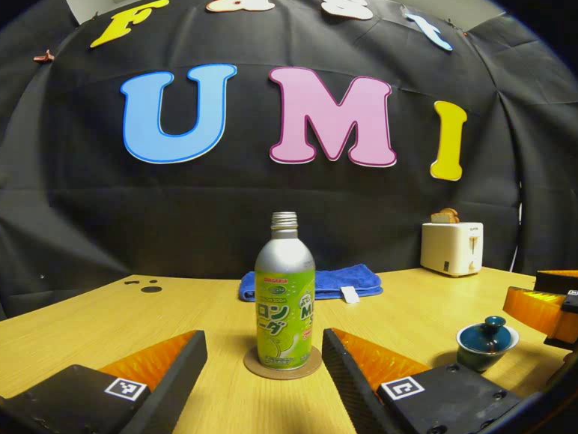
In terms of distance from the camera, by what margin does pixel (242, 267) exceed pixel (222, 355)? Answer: Estimated 355 mm.
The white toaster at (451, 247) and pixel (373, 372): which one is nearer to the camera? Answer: Pixel (373, 372), it seems.
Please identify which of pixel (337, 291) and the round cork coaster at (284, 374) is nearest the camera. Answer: The round cork coaster at (284, 374).
